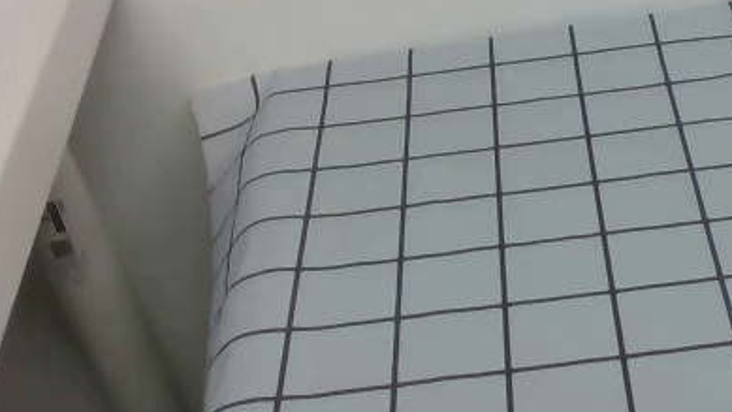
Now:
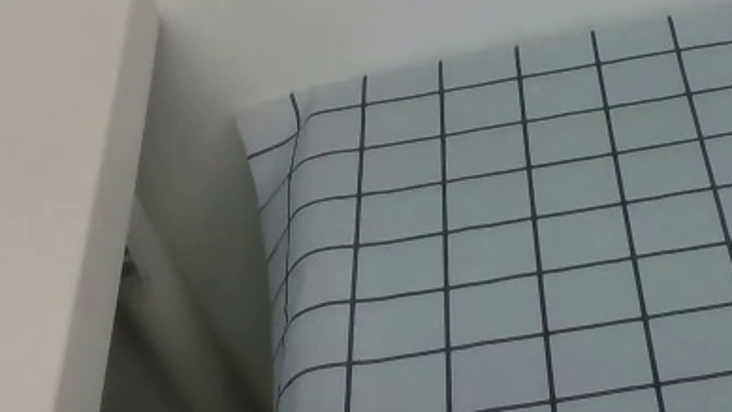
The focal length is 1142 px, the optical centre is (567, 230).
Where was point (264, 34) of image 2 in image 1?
[226, 8]
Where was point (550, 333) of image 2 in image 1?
[509, 306]
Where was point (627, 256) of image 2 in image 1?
[596, 232]
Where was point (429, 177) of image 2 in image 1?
[391, 154]
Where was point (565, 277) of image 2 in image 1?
[529, 250]
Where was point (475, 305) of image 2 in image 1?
[430, 275]
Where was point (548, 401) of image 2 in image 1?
[503, 371]
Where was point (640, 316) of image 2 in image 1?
[608, 290]
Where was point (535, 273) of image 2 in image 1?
[497, 246]
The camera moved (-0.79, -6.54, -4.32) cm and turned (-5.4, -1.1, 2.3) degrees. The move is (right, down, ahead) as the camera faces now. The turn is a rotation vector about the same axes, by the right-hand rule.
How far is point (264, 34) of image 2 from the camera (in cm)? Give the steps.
Same point in image 1: (226, 8)
Lens distortion: small
With the camera's turn undone = (226, 8) rotated by (5.4, 1.1, -2.3) degrees = (231, -91)
Parallax in y = -91 - 34 = -125 px
Pixels from centre = -91 - 230 = -321 px
Depth = (focal length * move down - pixels from centre * move ahead) / parallax = (1142 * (-6.54) - (-321) * (-4.32)) / (-125) = (-7468.68 - 1386.72) / (-125) = -8855.4 / (-125) = 70.8 cm
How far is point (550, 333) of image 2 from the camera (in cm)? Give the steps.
Same point in image 1: (509, 306)
Lens distortion: small
With the camera's turn undone = (509, 306) rotated by (5.4, 1.1, -2.3) degrees = (532, 200)
Parallax in y = 200 - 333 = -133 px
Pixels from centre = 200 - 230 = -30 px
Depth = (focal length * move down - pixels from centre * move ahead) / parallax = (1142 * (-6.54) - (-30) * (-4.32)) / (-133) = (-7468.68 - 129.6) / (-133) = -7598.28 / (-133) = 57.1 cm
